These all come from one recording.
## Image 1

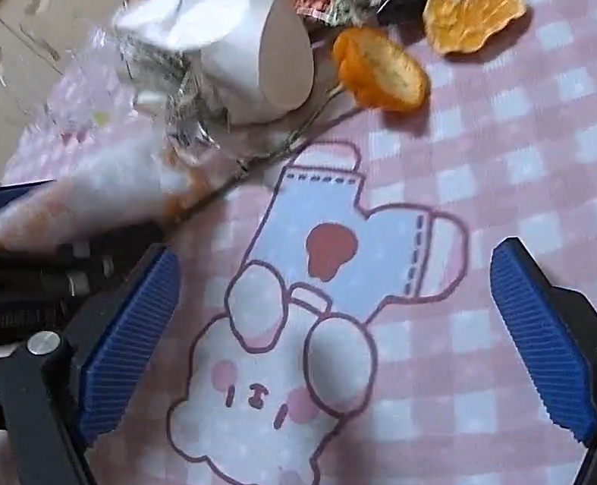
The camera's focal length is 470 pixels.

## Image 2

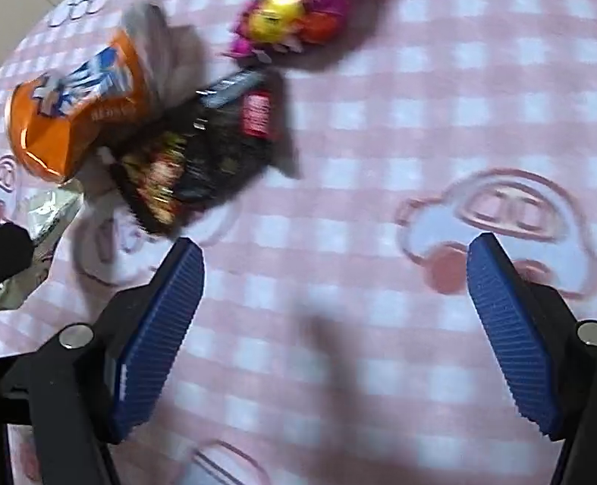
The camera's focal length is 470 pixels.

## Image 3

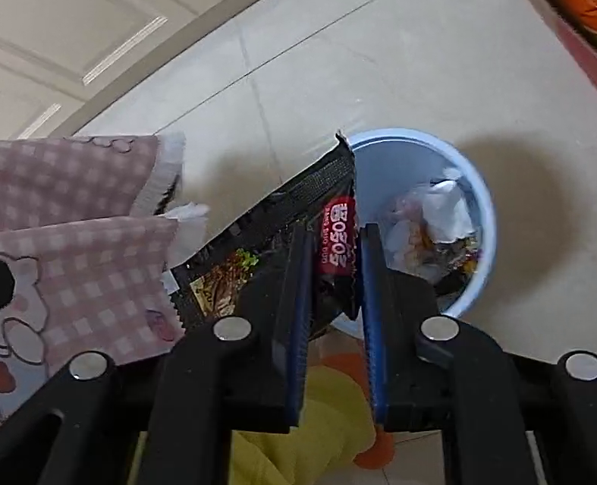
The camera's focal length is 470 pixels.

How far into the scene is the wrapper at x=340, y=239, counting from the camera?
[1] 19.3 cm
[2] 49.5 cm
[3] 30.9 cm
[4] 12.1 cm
[4] 12.1 cm
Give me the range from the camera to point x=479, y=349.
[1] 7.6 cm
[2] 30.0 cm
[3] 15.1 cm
[1] 7.6 cm
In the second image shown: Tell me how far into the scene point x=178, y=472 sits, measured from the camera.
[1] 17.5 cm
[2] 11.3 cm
[1] 17.5 cm
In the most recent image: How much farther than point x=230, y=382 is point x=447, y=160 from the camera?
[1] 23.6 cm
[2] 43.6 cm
[2] 43.6 cm
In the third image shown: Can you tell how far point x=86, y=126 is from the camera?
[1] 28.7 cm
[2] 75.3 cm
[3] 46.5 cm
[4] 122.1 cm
[4] 122.1 cm
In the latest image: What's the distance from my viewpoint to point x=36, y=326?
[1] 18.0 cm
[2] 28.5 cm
[2] 28.5 cm
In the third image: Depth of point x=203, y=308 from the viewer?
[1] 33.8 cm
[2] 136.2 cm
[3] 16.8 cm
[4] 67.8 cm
[3] 16.8 cm
